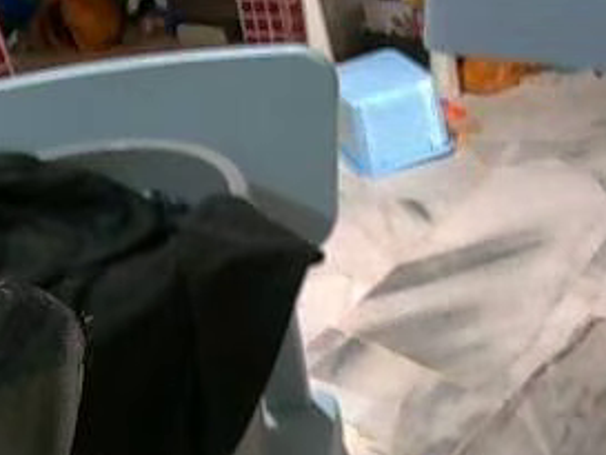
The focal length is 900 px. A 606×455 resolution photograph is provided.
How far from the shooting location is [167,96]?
0.828 meters

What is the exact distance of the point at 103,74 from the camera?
32.85 inches

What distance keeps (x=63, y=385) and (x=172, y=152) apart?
27.96 inches

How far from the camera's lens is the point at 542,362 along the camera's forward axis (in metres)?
1.374

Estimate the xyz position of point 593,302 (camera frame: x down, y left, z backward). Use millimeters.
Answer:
(127, -481, -1491)

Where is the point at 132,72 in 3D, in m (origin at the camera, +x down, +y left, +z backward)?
(-0.138, 0.155, -0.828)

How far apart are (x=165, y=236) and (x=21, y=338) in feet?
1.749

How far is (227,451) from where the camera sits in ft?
1.819

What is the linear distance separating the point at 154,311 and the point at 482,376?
3.042 ft

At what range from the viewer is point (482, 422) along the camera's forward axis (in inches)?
50.45

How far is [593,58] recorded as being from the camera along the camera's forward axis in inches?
17.80

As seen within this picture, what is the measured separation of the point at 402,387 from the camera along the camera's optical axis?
138.2cm

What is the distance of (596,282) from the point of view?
5.033 ft

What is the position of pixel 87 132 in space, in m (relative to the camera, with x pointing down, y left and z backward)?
(-0.087, 0.201, -0.851)

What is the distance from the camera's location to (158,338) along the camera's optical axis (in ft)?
1.761

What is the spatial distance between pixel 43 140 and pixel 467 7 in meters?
0.502
